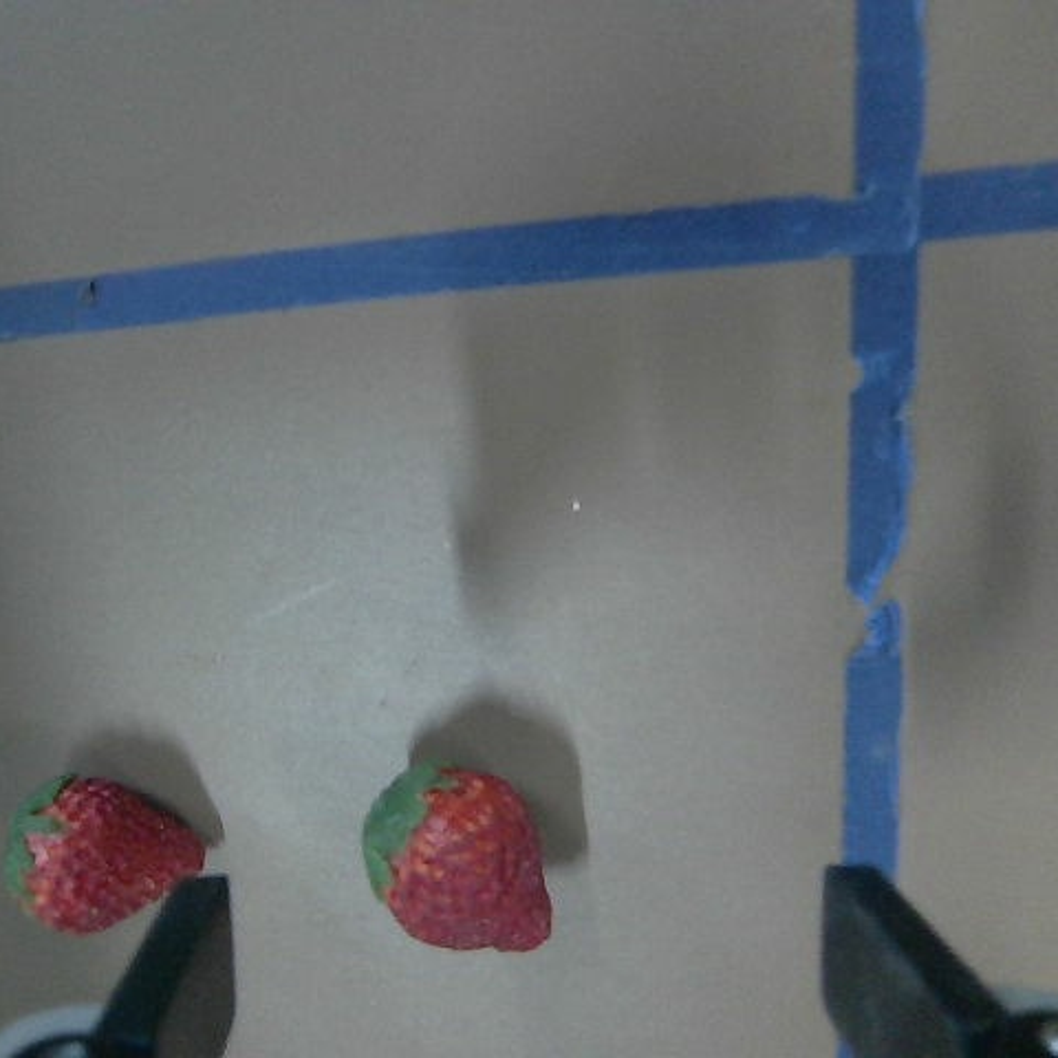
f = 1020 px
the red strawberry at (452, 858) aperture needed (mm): 32
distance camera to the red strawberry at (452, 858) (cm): 18.0
